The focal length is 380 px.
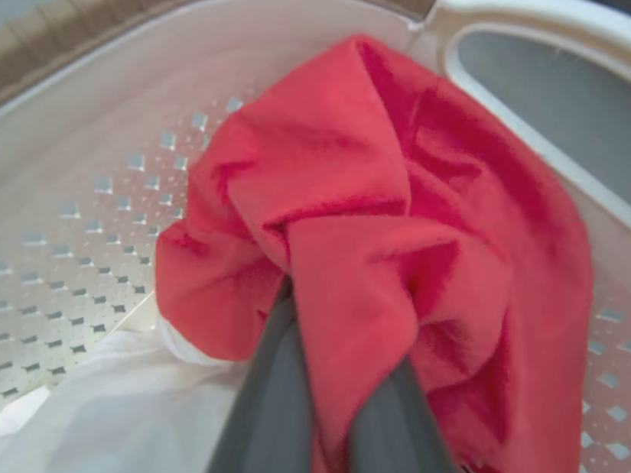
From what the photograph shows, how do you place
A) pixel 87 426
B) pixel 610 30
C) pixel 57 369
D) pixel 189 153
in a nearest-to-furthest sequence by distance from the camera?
pixel 610 30 < pixel 189 153 < pixel 87 426 < pixel 57 369

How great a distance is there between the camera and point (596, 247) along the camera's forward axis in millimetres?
105

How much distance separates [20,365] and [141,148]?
10.9 cm

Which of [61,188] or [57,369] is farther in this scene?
[57,369]

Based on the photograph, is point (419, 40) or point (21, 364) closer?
point (419, 40)

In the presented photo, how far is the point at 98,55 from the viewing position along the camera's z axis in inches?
3.58

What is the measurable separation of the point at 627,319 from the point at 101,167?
170 millimetres

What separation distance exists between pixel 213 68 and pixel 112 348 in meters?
0.150

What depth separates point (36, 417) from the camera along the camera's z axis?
16.5cm

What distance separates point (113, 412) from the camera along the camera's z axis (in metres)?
0.164

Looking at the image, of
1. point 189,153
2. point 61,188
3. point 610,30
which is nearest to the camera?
point 610,30

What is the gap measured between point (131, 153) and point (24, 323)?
0.263ft

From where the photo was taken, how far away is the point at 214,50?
0.106m

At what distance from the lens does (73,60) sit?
0.293ft

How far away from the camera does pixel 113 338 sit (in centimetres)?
19.5

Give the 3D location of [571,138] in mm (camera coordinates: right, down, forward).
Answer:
(200, -76, 275)

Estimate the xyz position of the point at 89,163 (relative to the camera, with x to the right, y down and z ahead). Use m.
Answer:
(-0.069, -0.022, 0.115)

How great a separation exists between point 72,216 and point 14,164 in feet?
0.101

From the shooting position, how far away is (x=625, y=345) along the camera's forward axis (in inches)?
4.45

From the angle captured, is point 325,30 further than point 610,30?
Yes

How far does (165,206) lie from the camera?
0.156 metres

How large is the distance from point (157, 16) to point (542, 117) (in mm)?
289

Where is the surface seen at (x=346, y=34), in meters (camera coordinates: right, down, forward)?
(0.008, -0.057, 0.101)
